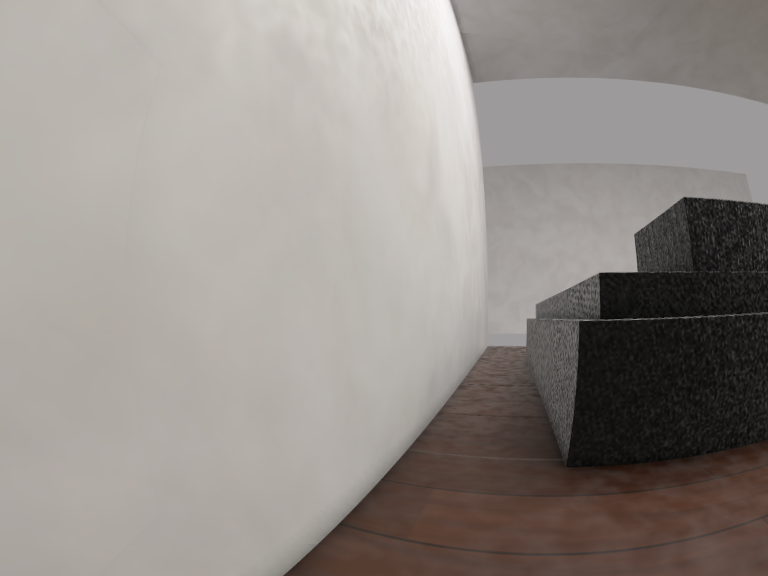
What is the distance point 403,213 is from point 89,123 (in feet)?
1.57

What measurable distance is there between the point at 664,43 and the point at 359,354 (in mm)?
3721

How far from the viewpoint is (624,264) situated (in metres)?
4.09

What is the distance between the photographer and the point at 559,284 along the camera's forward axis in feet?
14.67

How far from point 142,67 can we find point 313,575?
1.326 feet

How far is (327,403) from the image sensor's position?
30.8 cm

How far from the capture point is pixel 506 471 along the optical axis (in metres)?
0.44

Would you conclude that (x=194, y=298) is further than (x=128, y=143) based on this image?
Yes

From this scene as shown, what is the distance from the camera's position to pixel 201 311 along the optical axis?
0.578 feet

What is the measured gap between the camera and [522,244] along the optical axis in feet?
15.51

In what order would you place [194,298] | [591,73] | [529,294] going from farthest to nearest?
1. [529,294]
2. [591,73]
3. [194,298]

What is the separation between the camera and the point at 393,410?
484 mm

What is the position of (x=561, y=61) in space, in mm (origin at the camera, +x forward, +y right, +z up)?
(2364, 1729, 2206)

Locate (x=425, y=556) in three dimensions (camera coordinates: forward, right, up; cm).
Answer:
(25.4, 4.2, -26.9)

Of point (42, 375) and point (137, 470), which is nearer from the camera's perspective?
point (42, 375)

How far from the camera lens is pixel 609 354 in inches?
16.42

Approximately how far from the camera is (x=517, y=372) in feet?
4.45

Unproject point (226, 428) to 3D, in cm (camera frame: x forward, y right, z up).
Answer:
(18.7, -10.3, -9.2)

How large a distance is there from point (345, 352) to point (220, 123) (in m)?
0.25

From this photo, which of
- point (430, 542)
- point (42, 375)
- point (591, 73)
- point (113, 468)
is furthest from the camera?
point (591, 73)

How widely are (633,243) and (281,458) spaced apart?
5534 millimetres

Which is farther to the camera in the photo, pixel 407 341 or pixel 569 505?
pixel 407 341

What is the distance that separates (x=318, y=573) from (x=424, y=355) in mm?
477
